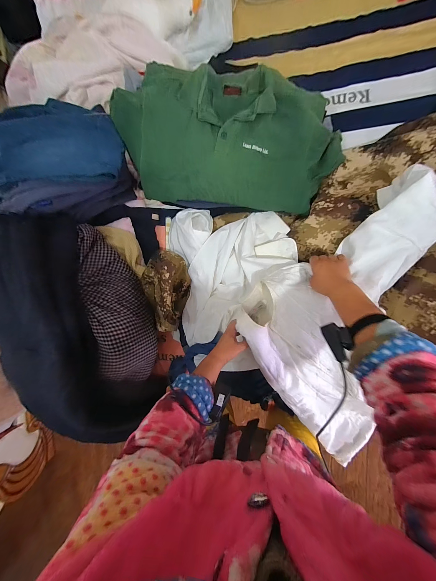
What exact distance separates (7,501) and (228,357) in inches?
77.01

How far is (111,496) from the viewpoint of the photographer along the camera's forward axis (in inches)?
9.62

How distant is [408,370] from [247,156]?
0.612 meters

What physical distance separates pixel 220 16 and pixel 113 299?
0.959 m

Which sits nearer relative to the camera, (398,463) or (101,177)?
(398,463)

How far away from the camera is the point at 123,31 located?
0.616 meters

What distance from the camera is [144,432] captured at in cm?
34.6

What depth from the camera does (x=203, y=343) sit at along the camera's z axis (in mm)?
765

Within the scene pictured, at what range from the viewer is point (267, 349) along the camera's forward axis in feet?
1.809

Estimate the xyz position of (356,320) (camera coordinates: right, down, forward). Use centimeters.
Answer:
(25.4, 5.5, 38.3)

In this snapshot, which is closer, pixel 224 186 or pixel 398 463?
pixel 398 463

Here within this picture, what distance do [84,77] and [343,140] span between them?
85.0 centimetres

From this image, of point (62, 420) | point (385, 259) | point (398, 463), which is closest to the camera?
point (398, 463)

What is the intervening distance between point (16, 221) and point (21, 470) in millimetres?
1734

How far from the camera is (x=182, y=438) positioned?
0.356 meters

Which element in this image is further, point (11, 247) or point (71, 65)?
point (71, 65)

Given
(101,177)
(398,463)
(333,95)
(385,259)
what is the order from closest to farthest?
(398,463), (385,259), (101,177), (333,95)

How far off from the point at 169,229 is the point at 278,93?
52.2cm

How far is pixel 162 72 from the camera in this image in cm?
58.6

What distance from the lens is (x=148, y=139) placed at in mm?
585

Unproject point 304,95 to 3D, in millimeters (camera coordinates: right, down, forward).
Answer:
(243, -549, 586)

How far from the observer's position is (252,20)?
713mm

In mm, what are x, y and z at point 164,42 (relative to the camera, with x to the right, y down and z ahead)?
(-169, -779, 655)
